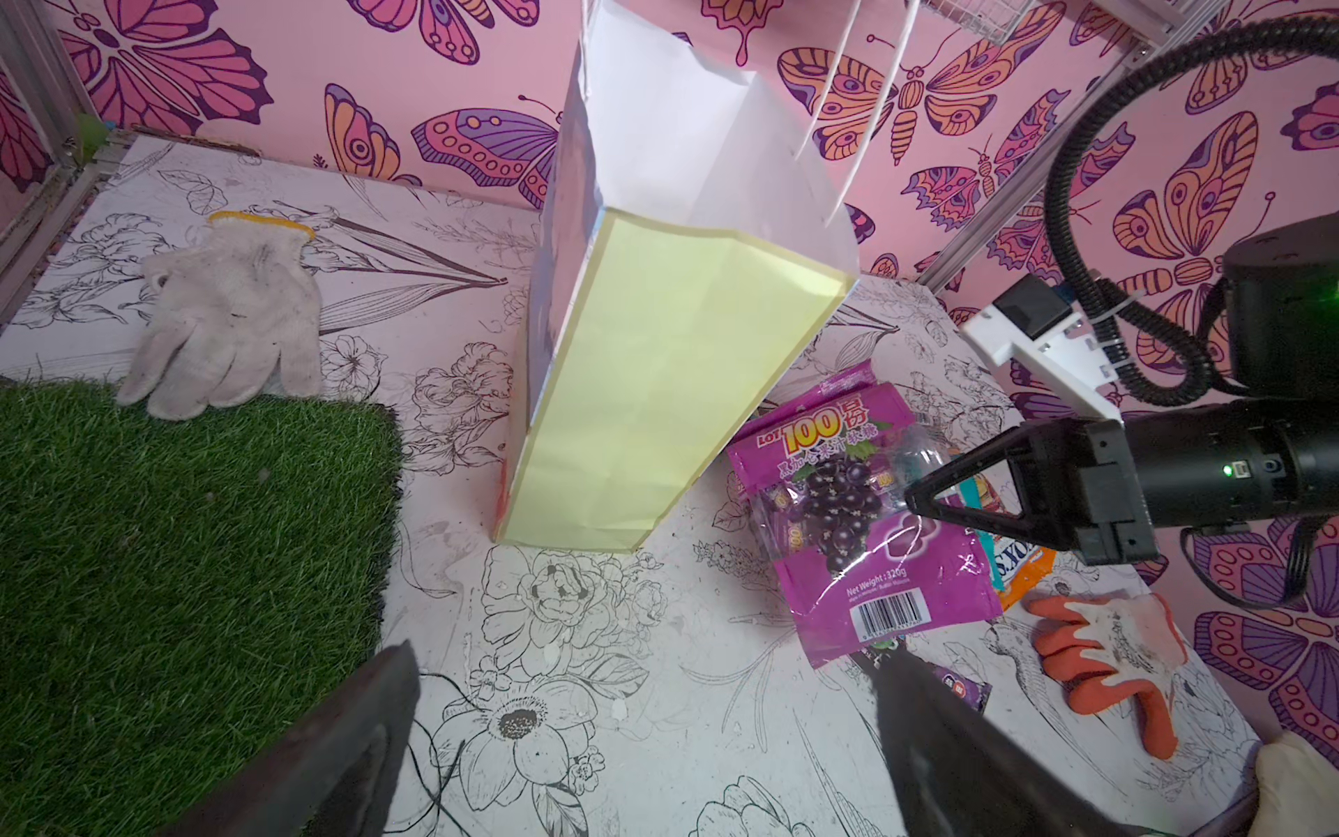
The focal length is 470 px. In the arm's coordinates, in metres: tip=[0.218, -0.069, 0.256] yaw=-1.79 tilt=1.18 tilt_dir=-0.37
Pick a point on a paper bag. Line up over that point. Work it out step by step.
Paper bag: pixel (674, 363)
Spot straight below the gripper: (498, 777)
Gap right in the image ≈ 0.031 m
Gap up in the image ≈ 0.128 m
Image right, in the arm's axes = (cos(yaw), sin(yaw)) = (cos(-1.79), sin(-1.79)) = (-0.217, -0.976)
Image up, in the arm's axes = (-sin(yaw), cos(yaw)) = (0.976, -0.217)
Move = gap right × image right + gap up × image up = 0.031 × (-0.217, -0.976) + 0.128 × (0.976, -0.217) = (0.118, -0.058) m
Goal = tip + move = (0.218, -0.069) + (0.118, -0.058) = (0.336, -0.127) m
Distance to move = √(0.118² + (-0.058)²) = 0.131 m
Lined up to begin with (within 0.02 m)? 0.131 ≥ 0.02, so no
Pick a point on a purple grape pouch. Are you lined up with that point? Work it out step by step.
Purple grape pouch: pixel (855, 536)
Spot straight below the gripper: (498, 777)
Gap right in the image ≈ 0.204 m
Gap up in the image ≈ 0.118 m
Image right, in the arm's axes = (cos(yaw), sin(yaw)) = (cos(-1.79), sin(-1.79)) = (-0.217, -0.976)
Image up, in the arm's axes = (-sin(yaw), cos(yaw)) = (0.976, -0.217)
Move = gap right × image right + gap up × image up = 0.204 × (-0.217, -0.976) + 0.118 × (0.976, -0.217) = (0.071, -0.225) m
Goal = tip + move = (0.218, -0.069) + (0.071, -0.225) = (0.289, -0.294) m
Distance to move = √(0.071² + (-0.225)²) = 0.236 m
Lined up (within 0.02 m)? 0.236 ≥ 0.02, so no
